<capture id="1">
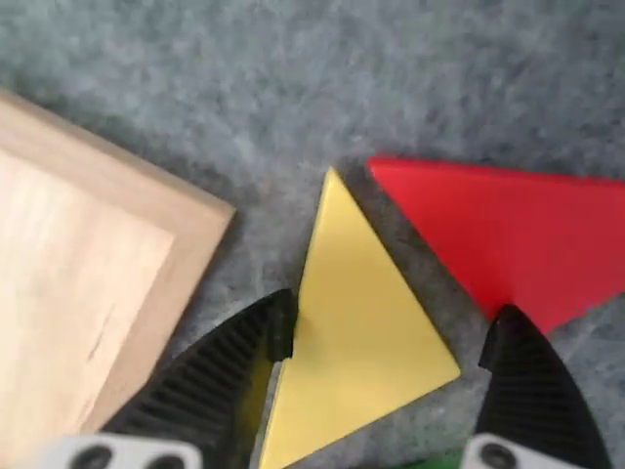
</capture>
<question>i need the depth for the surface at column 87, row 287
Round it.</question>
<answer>12 cm</answer>
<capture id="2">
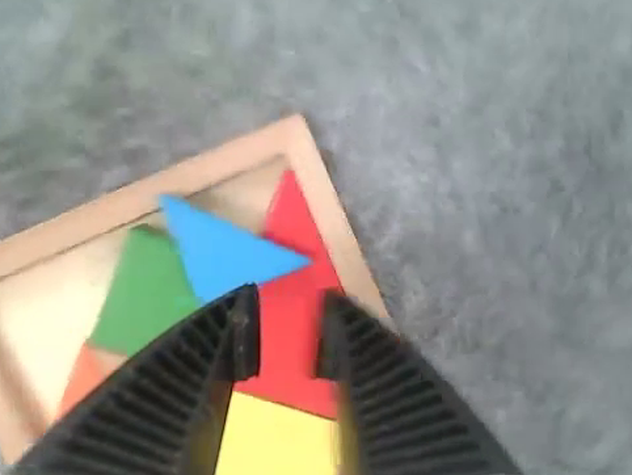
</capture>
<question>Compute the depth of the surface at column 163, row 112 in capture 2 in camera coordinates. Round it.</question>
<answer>18 cm</answer>
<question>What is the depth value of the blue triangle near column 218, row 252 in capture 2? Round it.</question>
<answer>18 cm</answer>
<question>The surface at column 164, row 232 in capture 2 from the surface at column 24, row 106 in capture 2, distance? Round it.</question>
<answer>6 cm</answer>
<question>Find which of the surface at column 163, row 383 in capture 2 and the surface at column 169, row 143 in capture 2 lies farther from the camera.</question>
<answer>the surface at column 169, row 143 in capture 2</answer>
